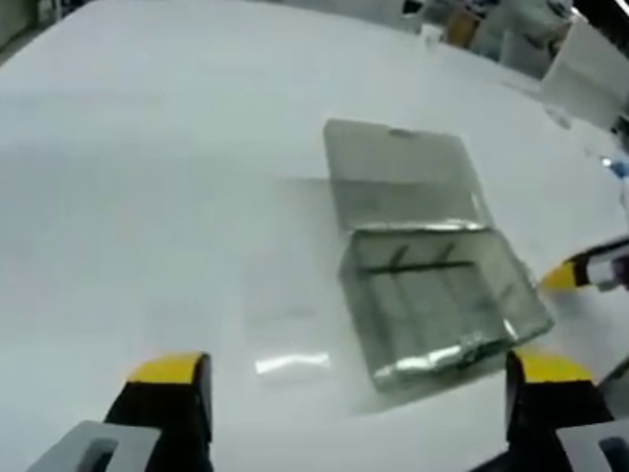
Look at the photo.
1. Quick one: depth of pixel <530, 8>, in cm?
105.8
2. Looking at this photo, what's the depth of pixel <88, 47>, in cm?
48.8
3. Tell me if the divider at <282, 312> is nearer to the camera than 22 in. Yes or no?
Yes
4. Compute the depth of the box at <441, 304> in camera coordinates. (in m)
0.283
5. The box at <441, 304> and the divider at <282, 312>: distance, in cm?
14.2
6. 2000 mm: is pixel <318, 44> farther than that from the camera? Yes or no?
No
